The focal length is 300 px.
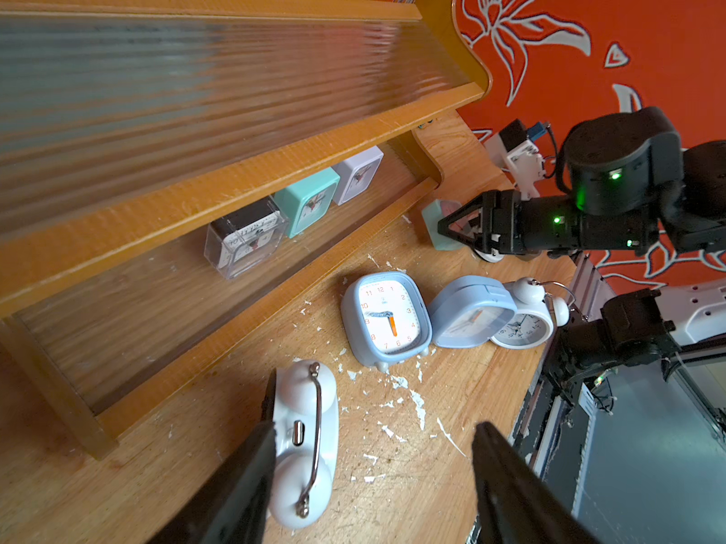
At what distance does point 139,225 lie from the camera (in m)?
0.126

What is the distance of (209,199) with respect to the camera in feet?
0.477

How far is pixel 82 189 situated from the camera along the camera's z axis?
0.126 m

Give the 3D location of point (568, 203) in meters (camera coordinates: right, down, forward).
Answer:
(0.220, -0.068, 0.319)

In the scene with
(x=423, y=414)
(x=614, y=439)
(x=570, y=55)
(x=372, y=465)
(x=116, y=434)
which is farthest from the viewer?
(x=570, y=55)

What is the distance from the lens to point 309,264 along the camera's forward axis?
0.321 meters

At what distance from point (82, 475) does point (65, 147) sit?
0.634 feet

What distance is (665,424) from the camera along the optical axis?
584mm

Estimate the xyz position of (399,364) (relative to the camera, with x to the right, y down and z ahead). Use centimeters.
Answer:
(4.2, 9.8, 35.0)

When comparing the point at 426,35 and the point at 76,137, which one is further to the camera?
the point at 426,35

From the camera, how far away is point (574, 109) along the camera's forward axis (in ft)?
2.098

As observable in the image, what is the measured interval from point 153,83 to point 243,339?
0.176m

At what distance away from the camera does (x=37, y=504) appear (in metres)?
0.189

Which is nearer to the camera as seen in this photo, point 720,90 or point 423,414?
point 423,414

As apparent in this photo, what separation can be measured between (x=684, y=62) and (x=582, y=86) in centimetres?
15.1

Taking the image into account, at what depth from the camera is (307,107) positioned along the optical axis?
216mm

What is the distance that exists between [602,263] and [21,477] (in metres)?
0.963

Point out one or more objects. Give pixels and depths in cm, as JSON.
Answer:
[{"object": "white twin-bell clock", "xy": [302, 442], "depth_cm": 18.9}]
